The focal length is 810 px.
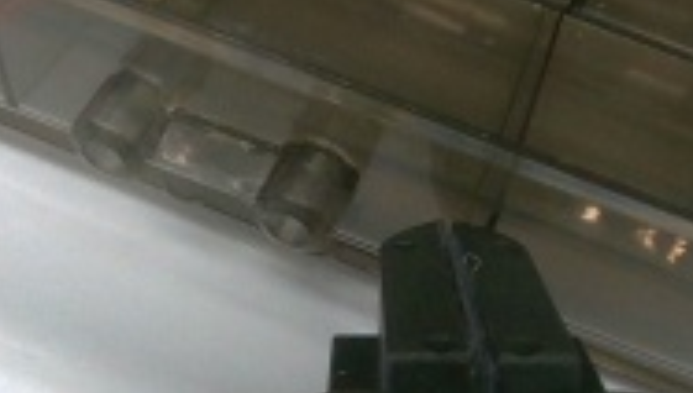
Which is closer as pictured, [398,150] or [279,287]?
[398,150]

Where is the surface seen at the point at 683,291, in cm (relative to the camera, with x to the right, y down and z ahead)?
(3.6, 1.0, 8.5)

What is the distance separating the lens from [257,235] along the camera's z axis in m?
0.16

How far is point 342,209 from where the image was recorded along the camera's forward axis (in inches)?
3.68

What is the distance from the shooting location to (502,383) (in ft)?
0.23

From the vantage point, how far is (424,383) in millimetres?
72

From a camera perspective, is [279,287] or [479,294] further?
[279,287]

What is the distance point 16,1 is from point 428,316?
0.06m

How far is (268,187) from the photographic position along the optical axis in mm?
92

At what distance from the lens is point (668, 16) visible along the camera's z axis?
96 millimetres

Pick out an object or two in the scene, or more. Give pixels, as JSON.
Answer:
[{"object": "clear drawer handle", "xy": [213, 157]}]

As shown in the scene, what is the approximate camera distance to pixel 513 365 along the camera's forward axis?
0.07 m

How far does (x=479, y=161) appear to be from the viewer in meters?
0.09

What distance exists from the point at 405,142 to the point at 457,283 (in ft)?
0.05

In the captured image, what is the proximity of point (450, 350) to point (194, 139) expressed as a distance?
4.1cm

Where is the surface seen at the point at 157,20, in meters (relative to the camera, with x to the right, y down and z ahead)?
(-0.021, -0.019, 0.090)

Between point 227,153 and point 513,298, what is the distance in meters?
0.04
